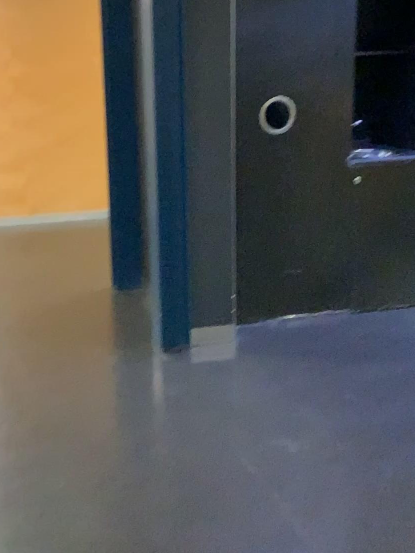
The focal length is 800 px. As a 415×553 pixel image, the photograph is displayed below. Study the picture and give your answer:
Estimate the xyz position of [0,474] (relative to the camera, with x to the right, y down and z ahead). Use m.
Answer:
(-0.72, 0.69, 2.78)

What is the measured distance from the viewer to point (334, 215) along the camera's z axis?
433 centimetres

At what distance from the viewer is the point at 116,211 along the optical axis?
3.81 m

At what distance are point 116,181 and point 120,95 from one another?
16.2 inches

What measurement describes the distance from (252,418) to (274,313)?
1210mm

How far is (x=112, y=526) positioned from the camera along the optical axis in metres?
2.49

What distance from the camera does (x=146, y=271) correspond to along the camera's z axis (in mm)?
3817

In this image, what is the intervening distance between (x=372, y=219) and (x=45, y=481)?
2.43m

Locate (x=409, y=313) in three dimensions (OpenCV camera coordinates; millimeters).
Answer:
(1119, 199, 4548)

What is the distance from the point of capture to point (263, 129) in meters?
4.07

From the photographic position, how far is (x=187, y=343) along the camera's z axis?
3961 millimetres

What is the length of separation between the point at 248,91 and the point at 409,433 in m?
1.85

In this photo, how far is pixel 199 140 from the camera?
3765 mm

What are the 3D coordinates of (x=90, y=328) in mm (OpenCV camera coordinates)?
(-646, 285, 4394)

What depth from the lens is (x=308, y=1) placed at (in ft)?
13.0

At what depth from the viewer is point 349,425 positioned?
316cm
